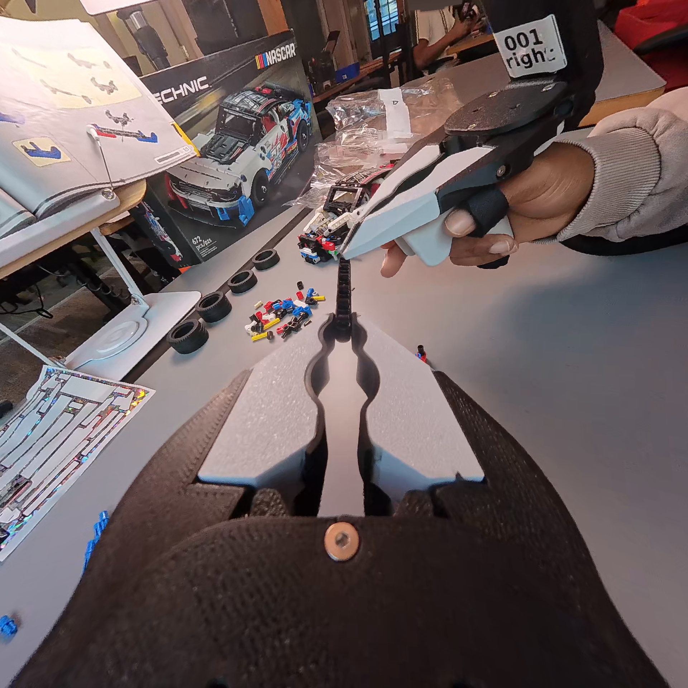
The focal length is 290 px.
- nearer the camera? the long black beam located at <343, 289> or point <171, 46>
[1] the long black beam located at <343, 289> [2] point <171, 46>
- 1
- please estimate depth for the tabletop located at <522, 371>
[1] 123 millimetres [2] 213 millimetres [3] 370 millimetres [4] 642 millimetres
- 2
- Does the half-built car located at <335, 219> sit beyond the 220 millimetres mark from the camera?
[1] No [2] Yes
- 2
- What is the distance between the camera and point <477, 167>?
[1] 655 millimetres [2] 160 millimetres [3] 323 millimetres
- 2
- Say which is more distant from the camera: point <226, 92> or point <66, 34>.
[1] point <66, 34> [2] point <226, 92>
- 2
- Depth of point <497, 71> minus depth of point <356, 124>?
[1] 917 millimetres [2] 463 millimetres [3] 651 millimetres [4] 1291 millimetres
- 2
- How far from the camera would you say point <6, 596> is?
[1] 98 millimetres [2] 204 millimetres
- 2
